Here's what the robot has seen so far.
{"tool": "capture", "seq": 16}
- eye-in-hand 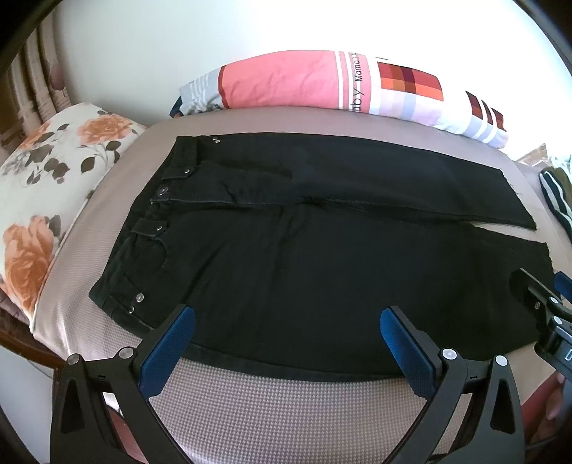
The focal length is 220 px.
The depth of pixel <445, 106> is 14.2 inches.
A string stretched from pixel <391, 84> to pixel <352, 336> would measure 20.4 inches.
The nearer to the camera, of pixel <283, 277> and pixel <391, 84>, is pixel <283, 277>.
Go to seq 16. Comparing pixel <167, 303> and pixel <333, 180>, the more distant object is pixel <333, 180>.
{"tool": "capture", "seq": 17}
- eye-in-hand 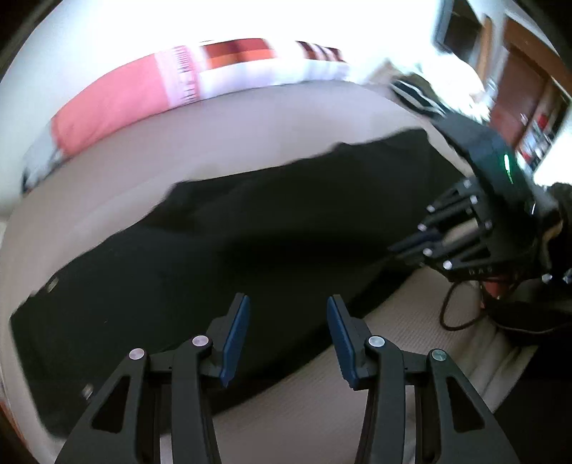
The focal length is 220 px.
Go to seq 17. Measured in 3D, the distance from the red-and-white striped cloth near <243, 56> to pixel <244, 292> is 20.3 inches.
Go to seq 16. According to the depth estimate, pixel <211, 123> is 17.8 inches from the camera.
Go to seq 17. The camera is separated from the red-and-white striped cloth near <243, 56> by 14.6 inches.
